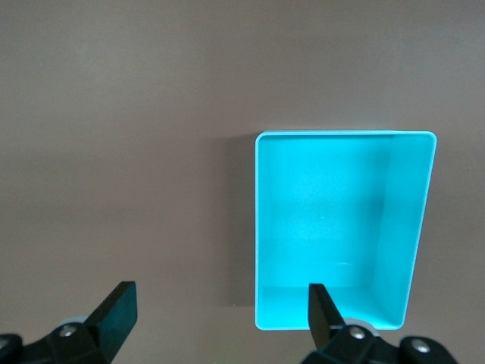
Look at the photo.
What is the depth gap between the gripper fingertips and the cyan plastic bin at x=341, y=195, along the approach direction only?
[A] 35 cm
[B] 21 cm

A

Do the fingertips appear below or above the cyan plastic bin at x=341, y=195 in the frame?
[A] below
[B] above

A

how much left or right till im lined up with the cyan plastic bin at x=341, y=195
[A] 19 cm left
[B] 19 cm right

B

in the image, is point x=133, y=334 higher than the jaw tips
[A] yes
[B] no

B

